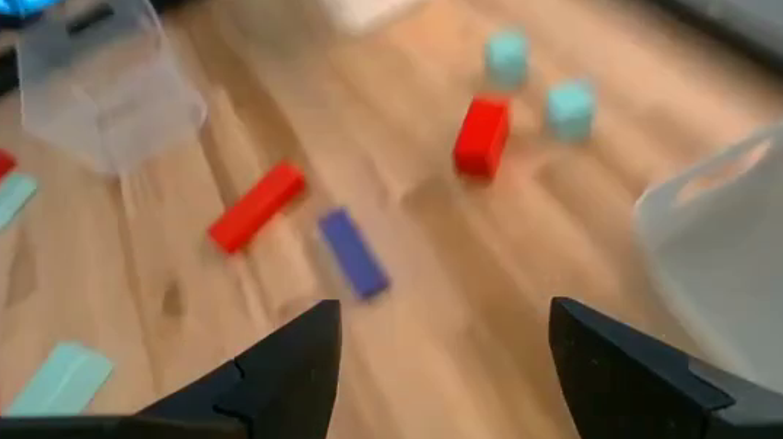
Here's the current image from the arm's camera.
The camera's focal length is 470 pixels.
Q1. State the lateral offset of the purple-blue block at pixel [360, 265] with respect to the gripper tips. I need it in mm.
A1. Around 44 millimetres left.

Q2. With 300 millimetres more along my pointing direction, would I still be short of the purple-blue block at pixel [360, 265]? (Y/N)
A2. N

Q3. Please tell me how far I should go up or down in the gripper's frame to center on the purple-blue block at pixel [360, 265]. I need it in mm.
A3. Shift 81 millimetres down.

